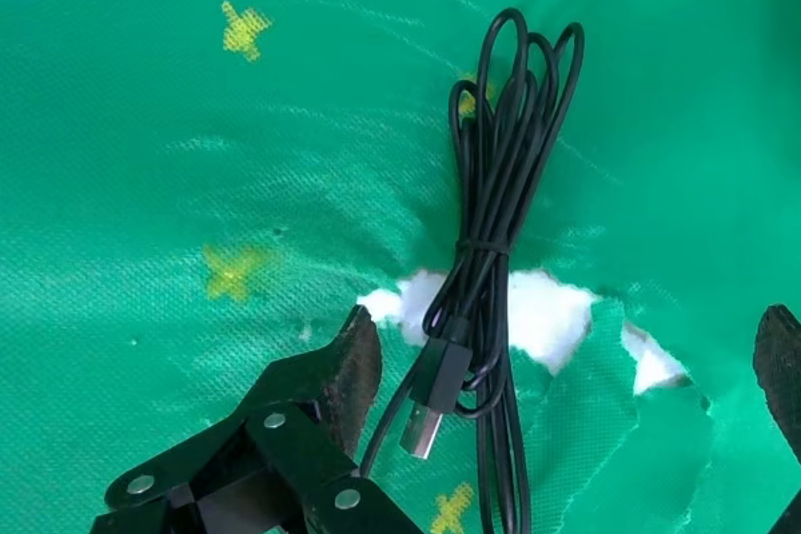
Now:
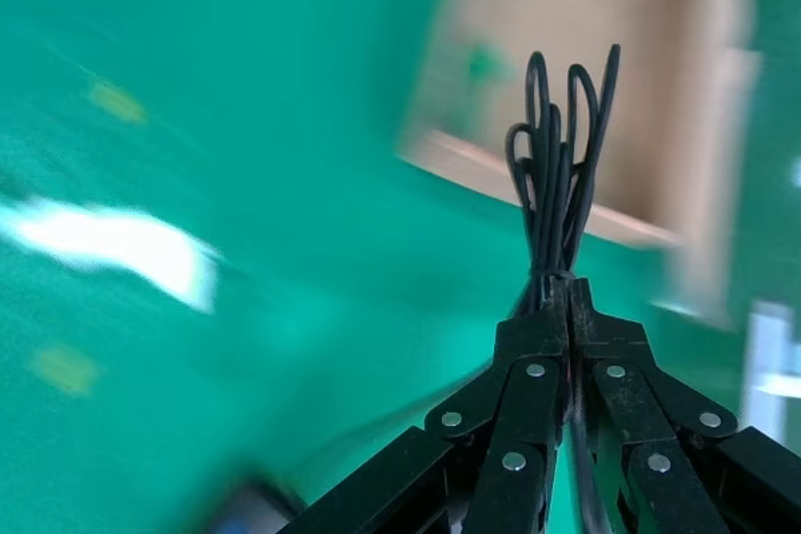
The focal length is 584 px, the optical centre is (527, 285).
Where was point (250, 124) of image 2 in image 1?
[647, 114]
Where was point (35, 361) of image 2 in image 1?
[424, 511]
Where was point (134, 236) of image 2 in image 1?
[523, 306]
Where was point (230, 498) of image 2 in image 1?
out of view
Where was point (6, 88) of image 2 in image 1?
[352, 106]
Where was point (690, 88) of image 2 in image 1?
out of view
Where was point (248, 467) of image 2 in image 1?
out of view
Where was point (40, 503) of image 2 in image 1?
out of view
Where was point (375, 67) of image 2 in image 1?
[792, 3]
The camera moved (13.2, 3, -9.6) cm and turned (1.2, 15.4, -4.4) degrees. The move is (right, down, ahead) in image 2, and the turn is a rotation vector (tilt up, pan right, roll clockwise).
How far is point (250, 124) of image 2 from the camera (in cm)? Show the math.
Same point in image 1: (647, 114)
Lens distortion: small
Corrected for the turn = (647, 114) rotated by (-1.2, -15.4, 4.4) degrees = (500, 134)
Shift in x = 500 - 250 = 250 px
Pixels from centre = 500 - 527 = -27 px
Depth = (focal length × move right - pixels from centre × move ahead) / shift = (584 × 13.2 - (-27) × (-9.6)) / 250 = (7708.8 - 259.2) / 250 = 7449.6 / 250 = 29.8 cm
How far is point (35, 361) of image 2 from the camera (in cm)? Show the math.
Same point in image 1: (424, 511)
Lens distortion: small
Corrected for the turn = (424, 511) rotated by (-1.2, -15.4, 4.4) degrees = (228, 532)
Shift in x = 228 - 35 = 193 px
Pixels from centre = 228 - 527 = -299 px
Depth = (focal length × move right - pixels from centre × move ahead) / shift = (584 × 13.2 - (-299) × (-9.6)) / 193 = (7708.8 - 2870.4) / 193 = 4838.4 / 193 = 25.1 cm
